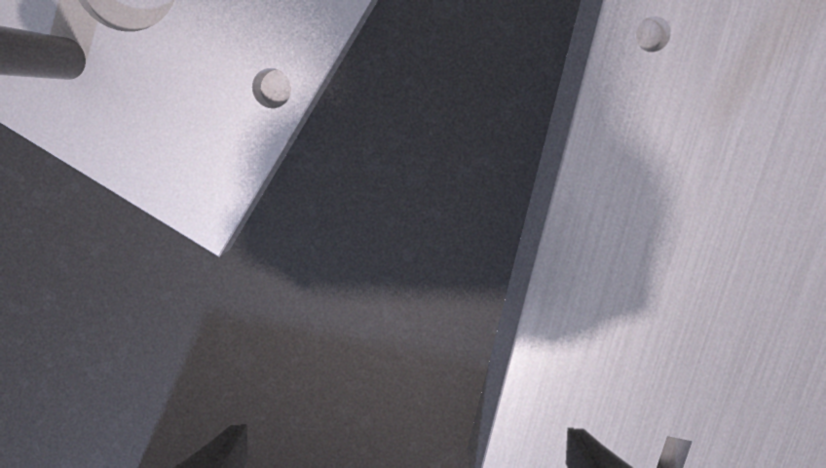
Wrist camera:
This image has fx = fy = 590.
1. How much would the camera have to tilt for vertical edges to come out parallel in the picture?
78 degrees
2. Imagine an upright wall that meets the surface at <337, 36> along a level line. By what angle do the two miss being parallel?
90 degrees
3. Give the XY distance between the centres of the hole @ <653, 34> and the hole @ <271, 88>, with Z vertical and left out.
4.3 inches
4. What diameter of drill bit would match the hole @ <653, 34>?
0.4 inches
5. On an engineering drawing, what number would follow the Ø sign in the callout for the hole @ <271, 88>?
0.5 inches
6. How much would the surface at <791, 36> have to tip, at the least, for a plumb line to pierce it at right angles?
0 degrees
